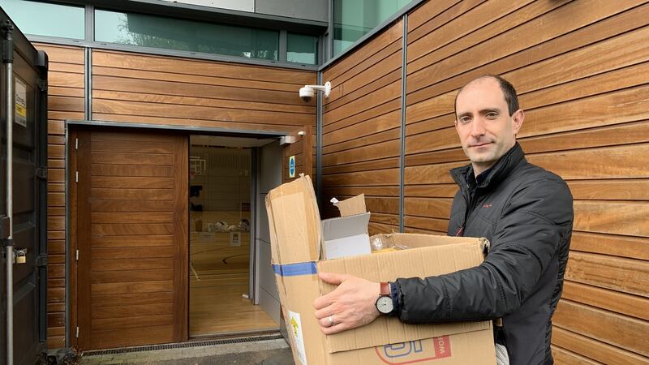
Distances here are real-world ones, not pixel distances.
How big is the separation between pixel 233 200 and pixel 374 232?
7.71 meters

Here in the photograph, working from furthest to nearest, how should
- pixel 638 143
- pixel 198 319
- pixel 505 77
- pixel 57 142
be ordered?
pixel 198 319, pixel 57 142, pixel 505 77, pixel 638 143

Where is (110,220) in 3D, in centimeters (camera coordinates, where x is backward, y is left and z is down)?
(-396, 199, 35)

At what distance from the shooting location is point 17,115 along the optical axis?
2.36m

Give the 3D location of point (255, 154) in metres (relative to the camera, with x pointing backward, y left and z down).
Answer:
(-5.57, 0.90, -0.37)

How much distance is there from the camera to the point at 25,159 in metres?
2.60

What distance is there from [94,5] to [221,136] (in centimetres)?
163

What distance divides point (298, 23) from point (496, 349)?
3951 mm

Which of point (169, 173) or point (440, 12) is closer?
point (440, 12)

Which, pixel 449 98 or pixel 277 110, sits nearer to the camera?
pixel 449 98

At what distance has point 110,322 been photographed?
3.93m

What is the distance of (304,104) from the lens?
4402 mm

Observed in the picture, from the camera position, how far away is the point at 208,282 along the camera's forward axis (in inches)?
266

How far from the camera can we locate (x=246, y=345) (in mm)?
4227

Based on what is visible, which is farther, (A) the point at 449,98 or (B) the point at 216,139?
(B) the point at 216,139

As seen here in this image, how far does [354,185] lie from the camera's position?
371cm

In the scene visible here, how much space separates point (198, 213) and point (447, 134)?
8.89m

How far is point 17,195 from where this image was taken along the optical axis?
2.38 m

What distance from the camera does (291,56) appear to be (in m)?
4.44

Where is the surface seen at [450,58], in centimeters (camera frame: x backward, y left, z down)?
(-255, -76, -74)

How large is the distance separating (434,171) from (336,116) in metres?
1.65

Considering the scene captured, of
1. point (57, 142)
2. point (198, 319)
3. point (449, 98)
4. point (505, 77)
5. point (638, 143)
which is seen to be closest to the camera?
point (638, 143)

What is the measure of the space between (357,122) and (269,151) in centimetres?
166
